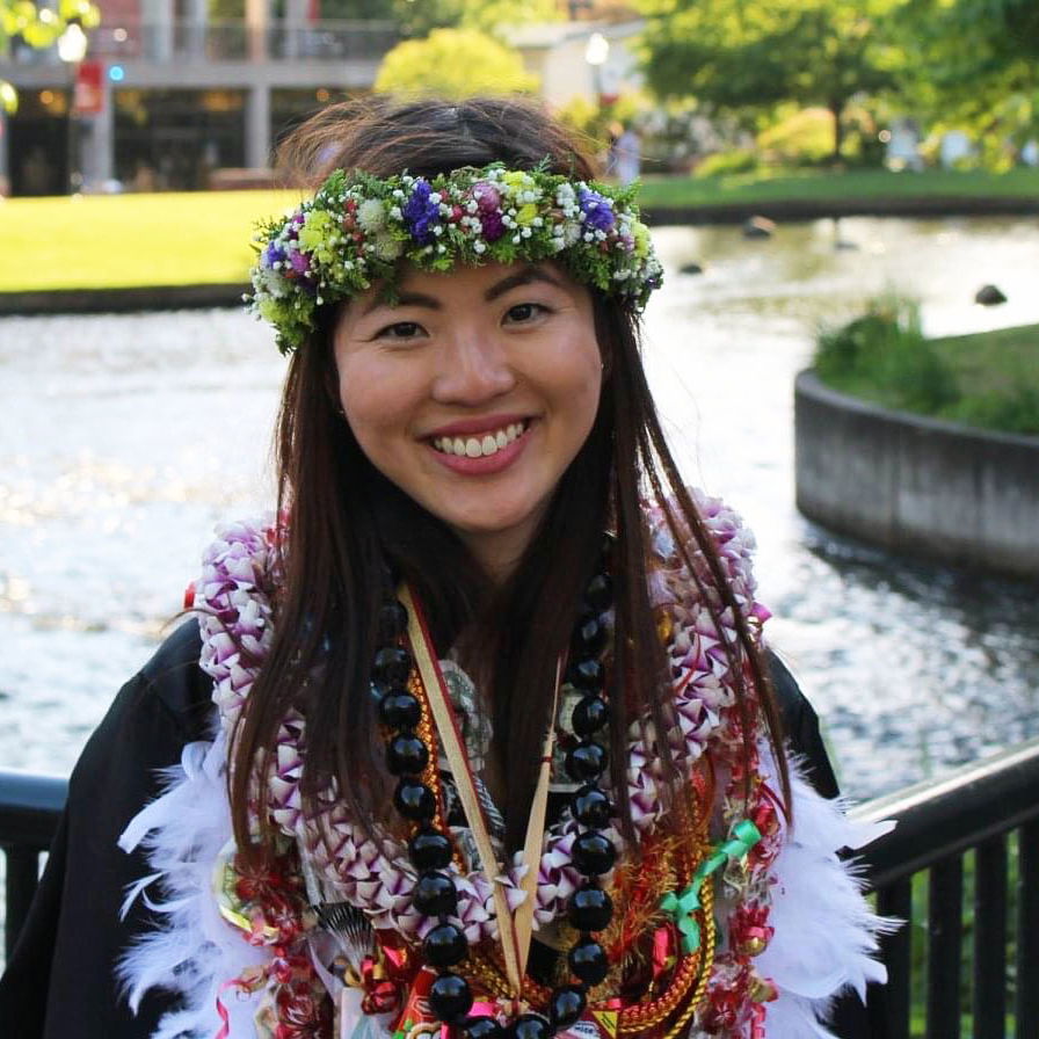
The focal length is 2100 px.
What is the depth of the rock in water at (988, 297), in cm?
2056.2
